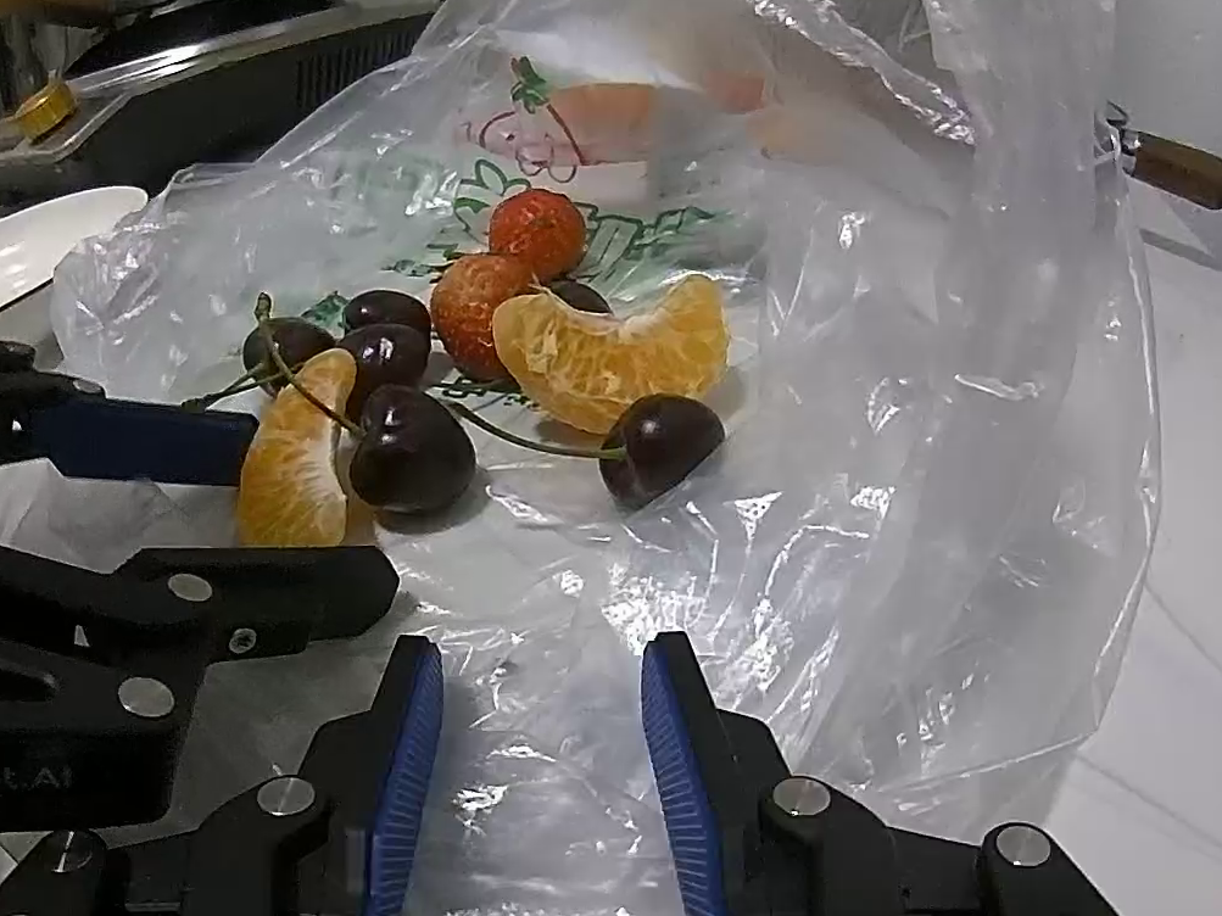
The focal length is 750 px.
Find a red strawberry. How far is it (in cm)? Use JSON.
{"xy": [534, 224], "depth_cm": 24.8}
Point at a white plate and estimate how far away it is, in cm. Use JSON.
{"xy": [5, 257], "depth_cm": 32.7}
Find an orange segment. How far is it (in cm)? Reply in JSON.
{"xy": [581, 368], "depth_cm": 17.1}
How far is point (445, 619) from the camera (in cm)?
14.3
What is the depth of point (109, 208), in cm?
32.7
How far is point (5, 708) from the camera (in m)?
0.063
